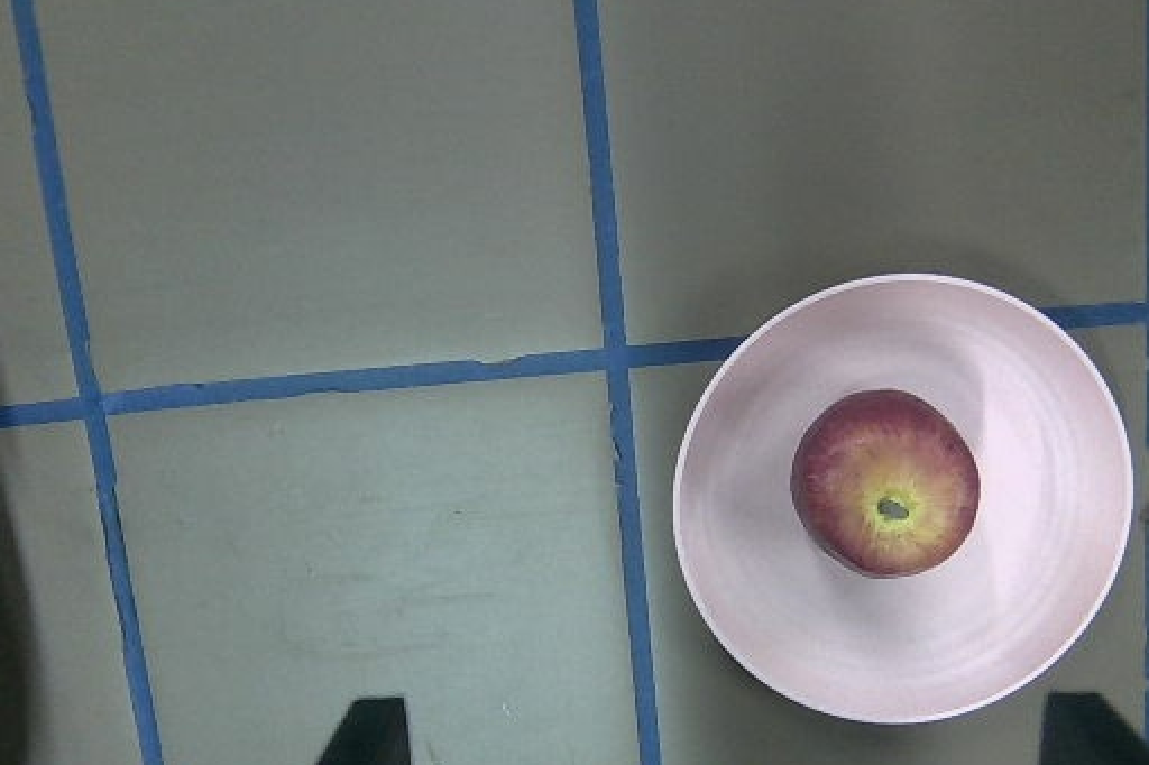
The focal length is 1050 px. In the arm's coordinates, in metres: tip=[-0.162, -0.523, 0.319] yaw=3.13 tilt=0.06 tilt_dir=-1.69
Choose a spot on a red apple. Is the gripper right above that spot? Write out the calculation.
Red apple: pixel (885, 472)
Where the gripper would land: (685, 457)
Error right in the image ≈ 0.076 m
Error up in the image ≈ 0.000 m
Image right, in the arm's axes = (cos(yaw), sin(yaw)) = (cos(3.13), sin(3.13)) = (-1.000, 0.012)
Image up, in the arm's axes = (-sin(yaw), cos(yaw)) = (-0.012, -1.000)
Move = error right × image right + error up × image up = 0.076 × (-1.000, 0.012) + 0.000 × (-0.012, -1.000) = (-0.076, 0.001) m
Goal = tip + move = (-0.162, -0.523) + (-0.076, 0.001) = (-0.238, -0.522) m
Distance to move = √((-0.076)² + 0.001²) = 0.076 m
Lined up (within 0.02 m)? 0.076 ≥ 0.02, so no
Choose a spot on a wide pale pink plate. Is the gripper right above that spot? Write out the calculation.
Wide pale pink plate: pixel (934, 642)
Where the gripper would land: (685, 457)
Error right in the image ≈ 0.115 m
Error up in the image ≈ -0.091 m
Image right, in the arm's axes = (cos(yaw), sin(yaw)) = (cos(3.13), sin(3.13)) = (-1.000, 0.012)
Image up, in the arm's axes = (-sin(yaw), cos(yaw)) = (-0.012, -1.000)
Move = error right × image right + error up × image up = 0.115 × (-1.000, 0.012) + (-0.091) × (-0.012, -1.000) = (-0.114, 0.092) m
Goal = tip + move = (-0.162, -0.523) + (-0.114, 0.092) = (-0.276, -0.431) m
Distance to move = √((-0.114)² + 0.092²) = 0.146 m
Lined up (within 0.02 m)? 0.146 ≥ 0.02, so no
